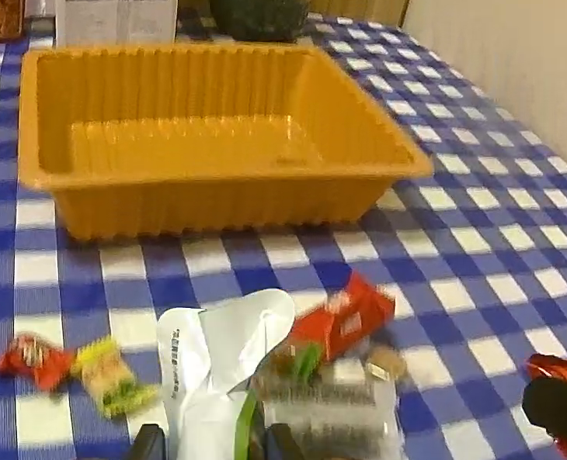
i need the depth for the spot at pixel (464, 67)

79.7 centimetres

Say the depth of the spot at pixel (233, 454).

12.9 centimetres

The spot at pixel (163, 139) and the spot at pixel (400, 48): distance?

47.4 centimetres

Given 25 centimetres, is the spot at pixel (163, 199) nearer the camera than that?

no

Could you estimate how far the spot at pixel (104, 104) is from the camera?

48.5 centimetres

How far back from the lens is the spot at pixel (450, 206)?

50.0 centimetres

